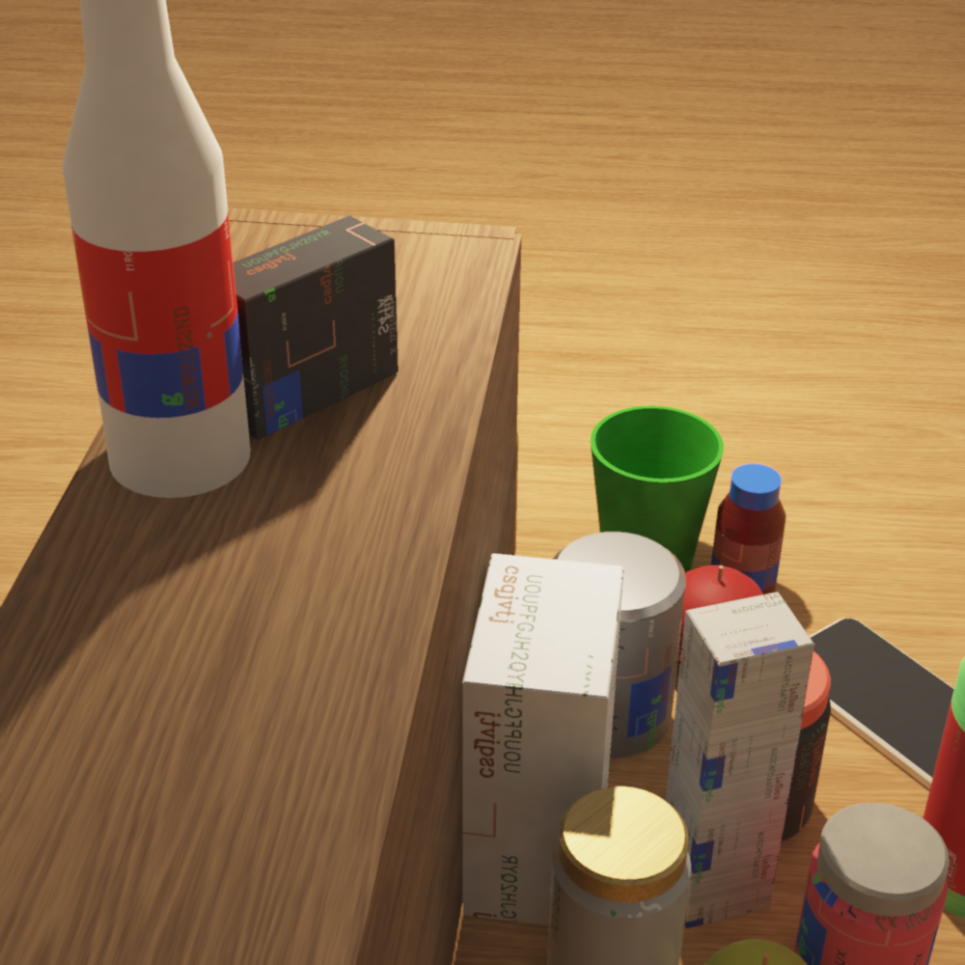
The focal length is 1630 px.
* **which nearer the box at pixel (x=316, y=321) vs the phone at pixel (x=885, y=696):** The box
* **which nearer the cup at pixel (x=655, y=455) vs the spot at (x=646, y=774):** The spot at (x=646, y=774)
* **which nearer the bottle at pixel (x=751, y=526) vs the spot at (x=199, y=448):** The spot at (x=199, y=448)
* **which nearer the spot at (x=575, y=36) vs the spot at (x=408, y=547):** The spot at (x=408, y=547)
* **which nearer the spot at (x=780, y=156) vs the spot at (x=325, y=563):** The spot at (x=325, y=563)
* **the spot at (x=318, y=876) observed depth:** 0.518 meters
